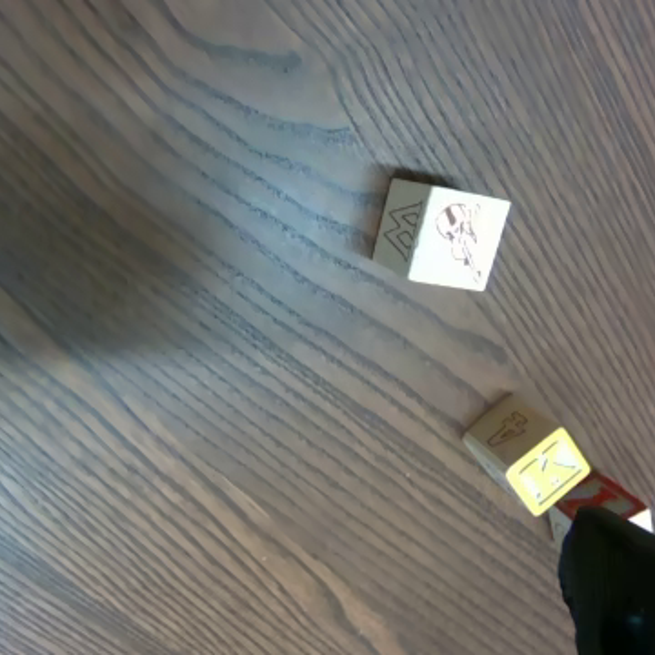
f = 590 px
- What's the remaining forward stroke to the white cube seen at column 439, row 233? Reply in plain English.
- 111 millimetres ahead.
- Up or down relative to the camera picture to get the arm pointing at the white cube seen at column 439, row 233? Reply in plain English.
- Up, in the image.
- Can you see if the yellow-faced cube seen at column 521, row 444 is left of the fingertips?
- No.
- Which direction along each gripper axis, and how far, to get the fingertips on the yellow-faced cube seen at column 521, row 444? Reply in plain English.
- Move 108 millimetres to the right, 69 millimetres down and 115 millimetres forward.
